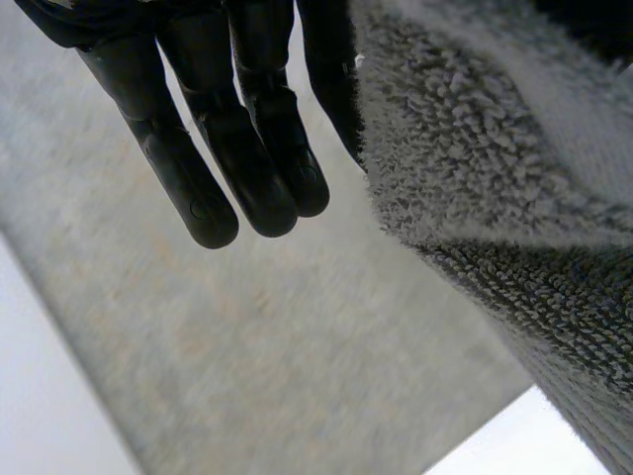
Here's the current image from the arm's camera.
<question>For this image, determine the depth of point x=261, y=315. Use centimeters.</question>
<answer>Close to 69.8 centimeters.</answer>
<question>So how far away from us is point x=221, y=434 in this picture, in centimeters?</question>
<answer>It's 66.4 centimeters away.</answer>
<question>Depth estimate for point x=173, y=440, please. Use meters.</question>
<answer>Around 0.657 meters.</answer>
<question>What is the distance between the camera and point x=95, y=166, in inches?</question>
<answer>Roughly 28.1 inches.</answer>
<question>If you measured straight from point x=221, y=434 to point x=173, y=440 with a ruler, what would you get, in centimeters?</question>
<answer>They're about 8.0 centimeters apart.</answer>
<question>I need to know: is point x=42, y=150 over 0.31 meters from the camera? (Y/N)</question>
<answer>Y</answer>
